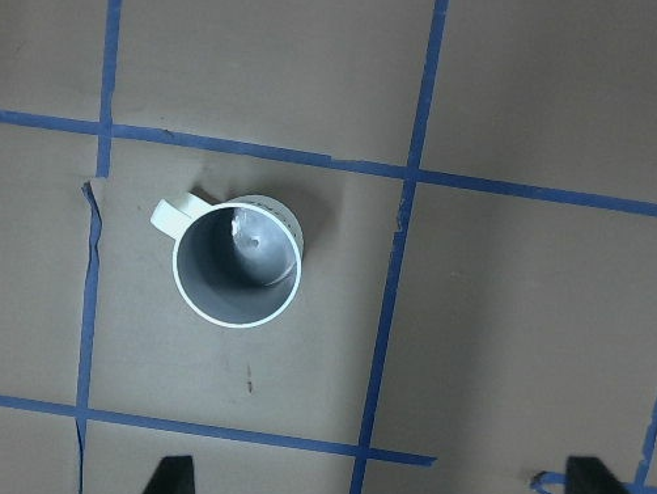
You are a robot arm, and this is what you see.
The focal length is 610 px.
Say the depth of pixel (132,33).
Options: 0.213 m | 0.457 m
0.457 m
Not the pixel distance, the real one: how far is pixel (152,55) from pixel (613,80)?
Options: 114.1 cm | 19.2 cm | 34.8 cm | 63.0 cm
34.8 cm
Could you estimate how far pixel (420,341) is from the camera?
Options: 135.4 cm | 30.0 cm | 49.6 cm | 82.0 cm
49.6 cm
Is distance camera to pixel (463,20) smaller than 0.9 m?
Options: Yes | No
Yes
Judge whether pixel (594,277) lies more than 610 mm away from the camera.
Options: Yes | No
No
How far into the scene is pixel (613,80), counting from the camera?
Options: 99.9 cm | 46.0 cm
46.0 cm
